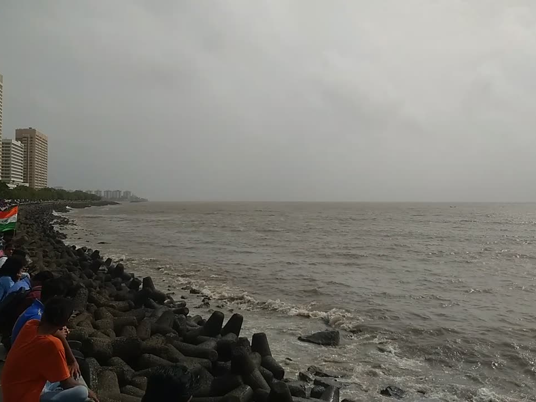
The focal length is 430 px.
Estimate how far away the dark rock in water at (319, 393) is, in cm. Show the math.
Edges: (310, 390), (327, 390)
Actual size ≈ 26.7 cm
Size in pixels = 327 − 310 = 17 px
Distance = focal length × actual size / size in pixels = 430 × 26.7 / 17 = 675.4 cm
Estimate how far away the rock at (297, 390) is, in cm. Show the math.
Edges: (286, 382), (307, 397)
Actual size ≈ 37.9 cm
Size in pixels = √((307 − 286)² + (397 − 382)²) = 26 px
Distance = focal length × actual size / size in pixels = 430 × 37.9 / 26 = 626.8 cm
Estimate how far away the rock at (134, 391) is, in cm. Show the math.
Edges: (121, 388), (143, 394)
Actual size ≈ 27.4 cm
Size in pixels = √((143 − 121)² + (394 − 388)²) = 23 px
Distance = focal length × actual size / size in pixels = 430 × 27.4 / 23 = 512.3 cm
